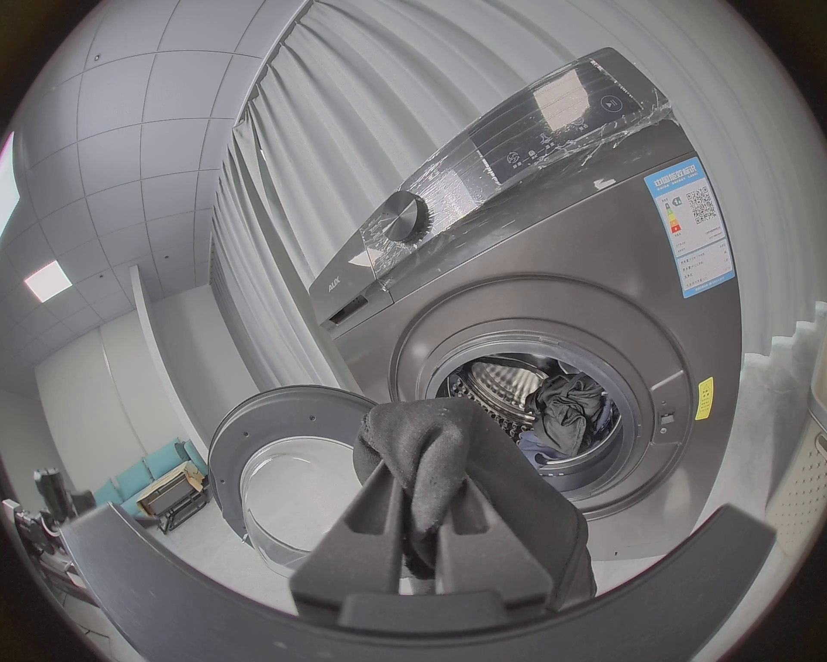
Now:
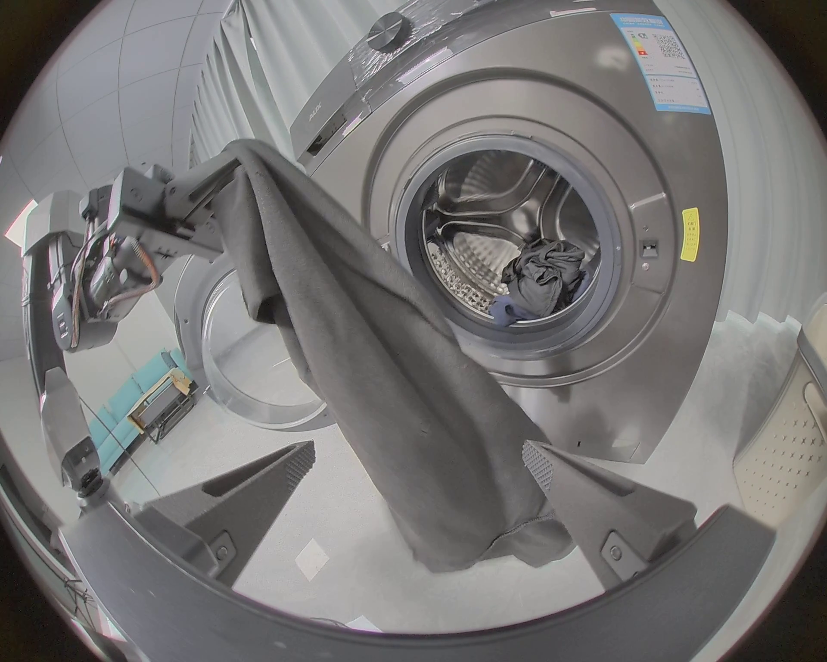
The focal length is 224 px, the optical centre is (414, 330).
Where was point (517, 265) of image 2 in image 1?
[540, 398]
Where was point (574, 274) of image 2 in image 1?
[596, 407]
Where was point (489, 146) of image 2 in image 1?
[515, 350]
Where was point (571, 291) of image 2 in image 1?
[595, 422]
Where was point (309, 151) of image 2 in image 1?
[332, 320]
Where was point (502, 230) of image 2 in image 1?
[520, 363]
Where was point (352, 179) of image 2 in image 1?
[378, 355]
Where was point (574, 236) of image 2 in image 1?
hidden
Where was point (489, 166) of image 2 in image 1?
hidden
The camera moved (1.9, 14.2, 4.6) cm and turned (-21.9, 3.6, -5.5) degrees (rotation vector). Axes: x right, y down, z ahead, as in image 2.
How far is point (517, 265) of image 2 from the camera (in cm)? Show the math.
In image 1: (540, 398)
Lens distortion: too large to triangulate
Estimated depth ≈ 46.4 cm
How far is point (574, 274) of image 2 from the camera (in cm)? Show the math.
In image 1: (596, 407)
Lens distortion: too large to triangulate
Estimated depth ≈ 36.2 cm
